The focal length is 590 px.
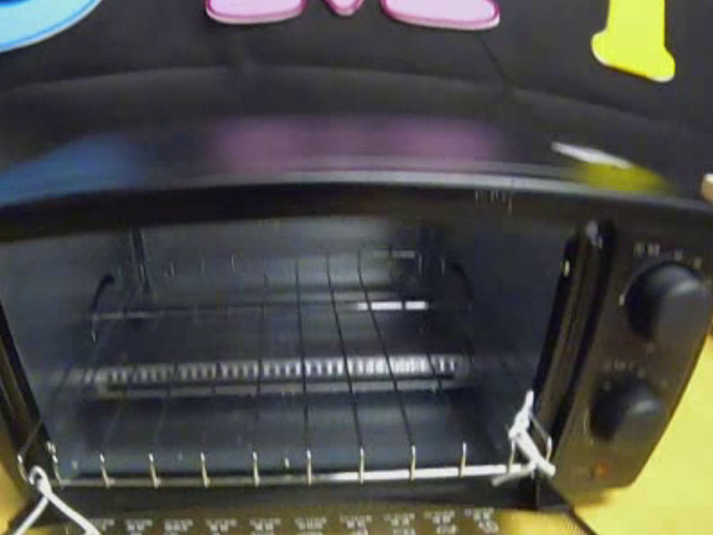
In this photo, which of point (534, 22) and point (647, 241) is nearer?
point (647, 241)

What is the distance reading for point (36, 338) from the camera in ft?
0.80

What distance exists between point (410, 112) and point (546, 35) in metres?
0.24

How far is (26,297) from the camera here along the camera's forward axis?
9.24 inches

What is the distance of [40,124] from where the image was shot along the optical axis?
24.50 inches

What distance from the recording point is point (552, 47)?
2.350 ft

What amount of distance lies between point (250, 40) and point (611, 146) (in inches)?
19.59

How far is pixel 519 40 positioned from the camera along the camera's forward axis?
0.71m

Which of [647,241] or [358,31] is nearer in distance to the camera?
[647,241]

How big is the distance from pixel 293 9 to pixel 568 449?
2.053 feet

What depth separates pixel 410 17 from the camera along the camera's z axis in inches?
26.50

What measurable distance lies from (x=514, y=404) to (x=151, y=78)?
1.935 feet

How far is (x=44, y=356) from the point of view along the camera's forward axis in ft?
0.82

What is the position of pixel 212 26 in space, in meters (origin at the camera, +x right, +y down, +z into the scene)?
(-0.153, -0.342, 0.635)

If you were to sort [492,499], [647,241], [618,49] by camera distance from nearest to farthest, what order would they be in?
[647,241]
[492,499]
[618,49]

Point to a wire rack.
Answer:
[273,370]

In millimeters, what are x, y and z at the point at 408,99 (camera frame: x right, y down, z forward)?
(67, -244, 710)

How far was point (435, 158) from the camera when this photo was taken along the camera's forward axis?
0.744ft
